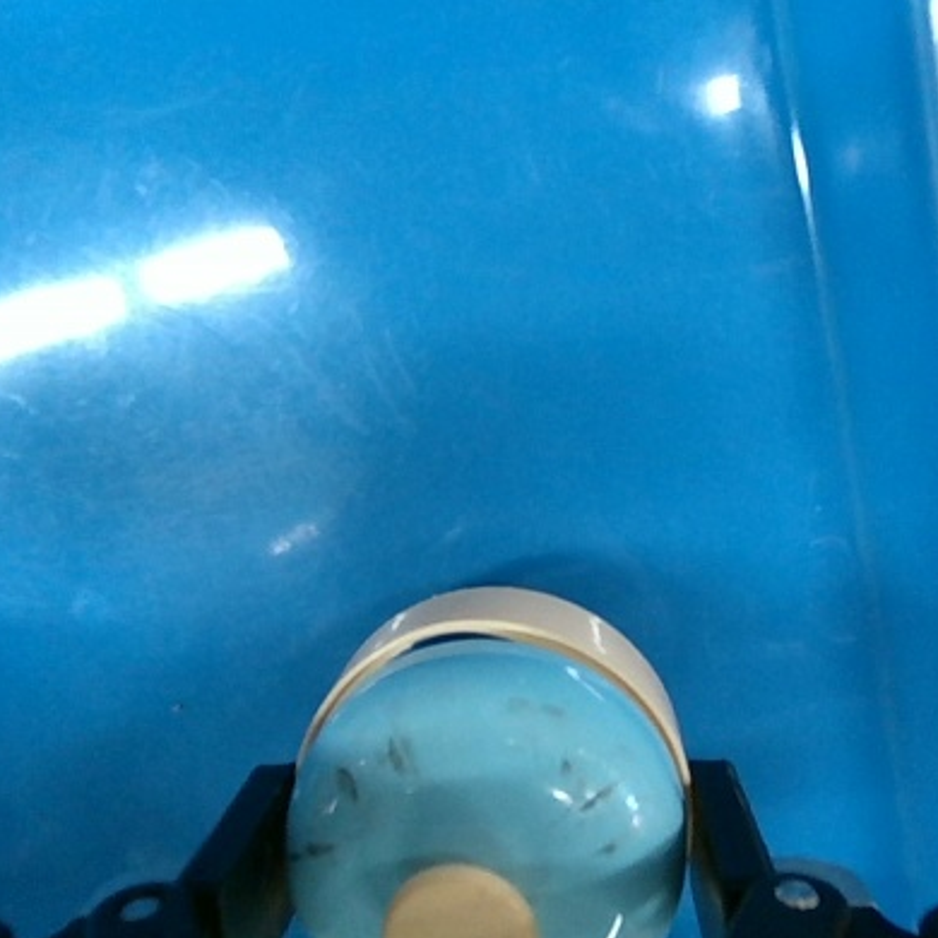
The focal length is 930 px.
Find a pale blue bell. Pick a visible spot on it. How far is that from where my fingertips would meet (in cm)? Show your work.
Where the fingertips would meet: pixel (492, 799), depth ≈ 16.4 cm
Pale blue bell: pixel (489, 782), depth ≈ 12.1 cm
Forward = object depth − fingertip depth = 12.1 − 16.4 = -4.3 cm
Right of the fingertips ≈ 0.2 cm
Down from the fingertips ≈ -1.8 cm
Total distance = √(forward² + right² + down²) = √((-4.3)² + 0.2² + (-1.8)²) = 4.7 cm
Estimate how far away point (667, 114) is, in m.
0.147
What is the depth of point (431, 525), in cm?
16.7
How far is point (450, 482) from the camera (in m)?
0.164
